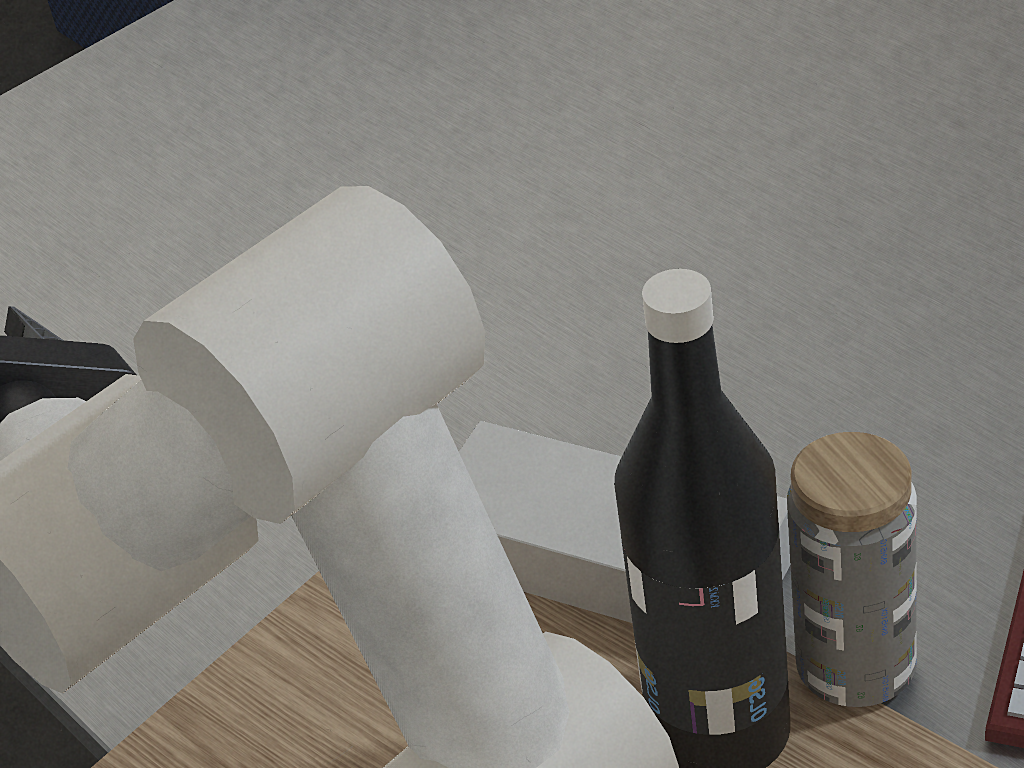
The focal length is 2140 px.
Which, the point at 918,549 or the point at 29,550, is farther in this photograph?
the point at 918,549

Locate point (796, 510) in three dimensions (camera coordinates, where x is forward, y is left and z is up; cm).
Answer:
(105.8, -14.1, -6.2)

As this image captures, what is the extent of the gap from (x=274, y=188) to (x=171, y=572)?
0.65 m

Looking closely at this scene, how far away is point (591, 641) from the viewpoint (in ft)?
3.89

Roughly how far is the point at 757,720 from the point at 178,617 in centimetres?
35.7

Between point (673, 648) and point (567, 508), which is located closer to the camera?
point (673, 648)

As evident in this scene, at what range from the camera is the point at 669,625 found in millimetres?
1030

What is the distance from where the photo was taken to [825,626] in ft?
3.57

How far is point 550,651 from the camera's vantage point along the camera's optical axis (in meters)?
0.96

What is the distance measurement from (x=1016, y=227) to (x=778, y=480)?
0.28 meters

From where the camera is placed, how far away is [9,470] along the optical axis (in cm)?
91.6

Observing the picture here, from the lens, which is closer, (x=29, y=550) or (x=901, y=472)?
(x=29, y=550)

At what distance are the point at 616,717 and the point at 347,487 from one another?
0.588ft

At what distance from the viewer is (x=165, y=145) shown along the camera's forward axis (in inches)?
62.83

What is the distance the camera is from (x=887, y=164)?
4.821 feet

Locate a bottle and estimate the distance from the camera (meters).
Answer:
(702, 547), 0.987 meters

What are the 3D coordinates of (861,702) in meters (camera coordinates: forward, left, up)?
(1.120, -0.183, -0.167)

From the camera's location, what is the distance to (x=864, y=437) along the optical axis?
3.496ft
